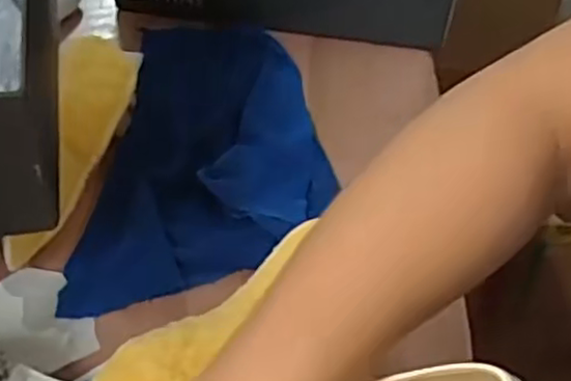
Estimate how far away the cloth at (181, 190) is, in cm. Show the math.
Edges: (186, 27), (186, 291)
Actual size ~ 19.3 cm
Apparent size = 291 - 27 = 264 px
Focal length ~ 720 px
Distance = focal length * actual size / apparent size = 720 * 19.3 / 264 = 52.6 cm
